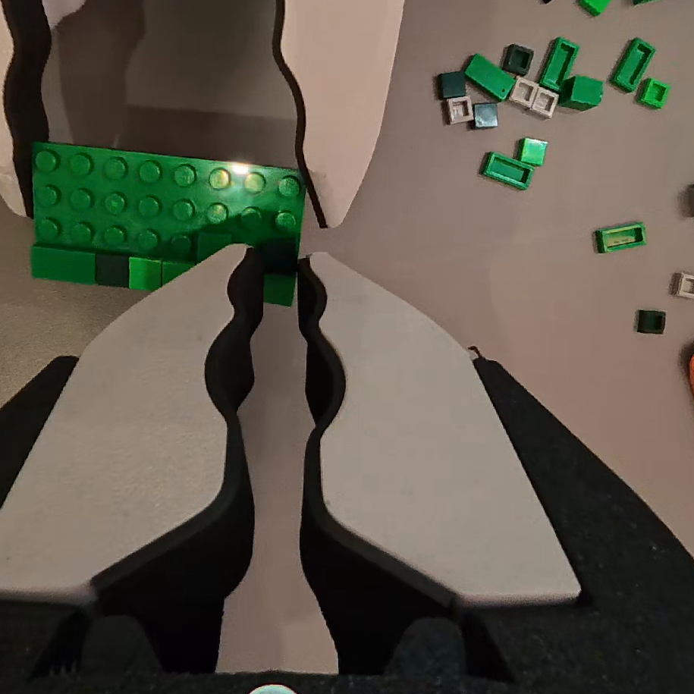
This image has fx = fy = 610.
Between point (359,99) and point (387,655), what's closest to the camera? Reply in plain English.
Answer: Pretty sure it's point (359,99).
how far between point (133,240) and point (387,655)
Reply in plain English.
Answer: The distance is about 16.8 cm.
What distance is point (133,240) from the camera at? Reply in plain English.
Answer: The depth is 14.1 cm.
Is point (159,211) at a shallower depth than point (430,259)? (yes/no)
Answer: Yes
What depth does the camera see point (508,635) at? Reply in plain English.
Answer: I'd say 6.4 cm.
Estimate depth: point (595,192). Reply in plain English.
Answer: 21.5 cm, roughly.
How far is it from point (359,99) over to point (508,635)? Reply in plain English.
Answer: roughly 10.0 cm
